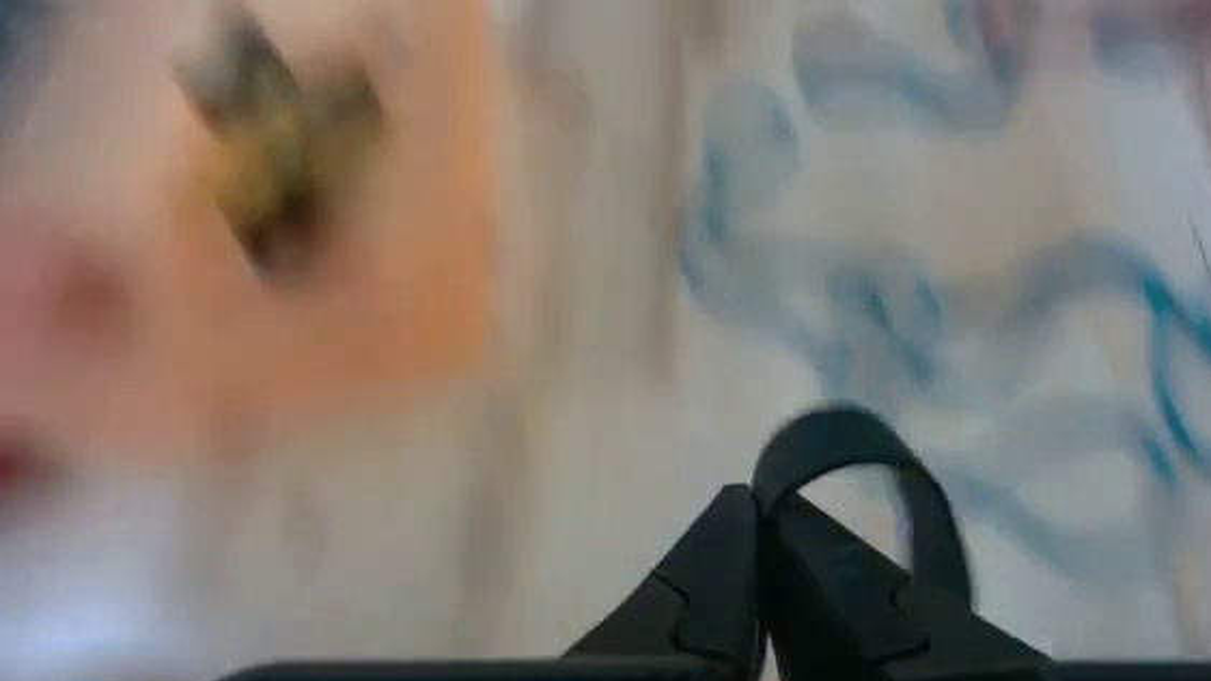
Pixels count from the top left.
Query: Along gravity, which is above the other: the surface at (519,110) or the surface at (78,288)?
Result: It's the surface at (78,288).
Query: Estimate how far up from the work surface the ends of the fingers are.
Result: The tips are 9.2 cm up.
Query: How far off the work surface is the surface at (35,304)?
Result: Its height is 3.1 cm.
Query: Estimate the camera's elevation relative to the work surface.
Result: It's 19.9 cm up.
